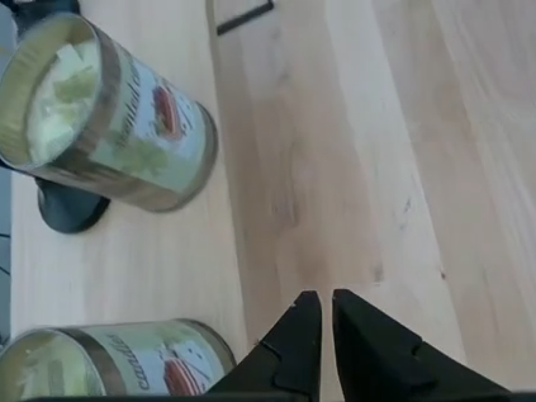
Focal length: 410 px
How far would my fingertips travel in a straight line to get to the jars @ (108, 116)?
12.5 centimeters
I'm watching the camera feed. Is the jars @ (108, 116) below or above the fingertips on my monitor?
above
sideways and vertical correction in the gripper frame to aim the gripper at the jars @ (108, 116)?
left: 8.4 centimeters; up: 4.3 centimeters
